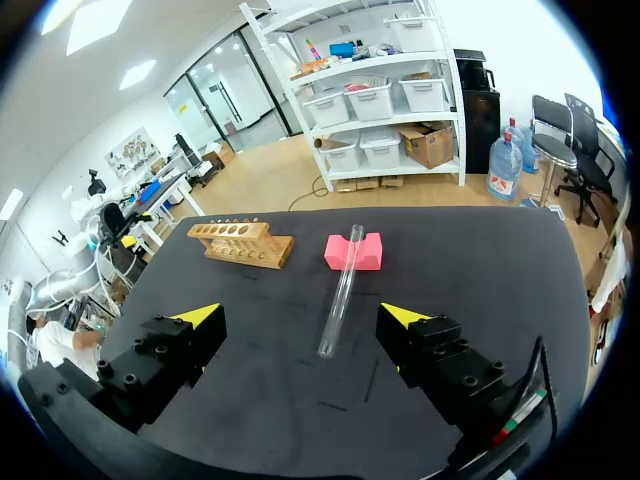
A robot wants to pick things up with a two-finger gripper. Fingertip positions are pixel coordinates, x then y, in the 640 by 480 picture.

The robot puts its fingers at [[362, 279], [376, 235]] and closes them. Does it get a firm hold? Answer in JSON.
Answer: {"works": true}

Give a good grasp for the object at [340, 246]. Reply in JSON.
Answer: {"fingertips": [[332, 284], [361, 281]]}

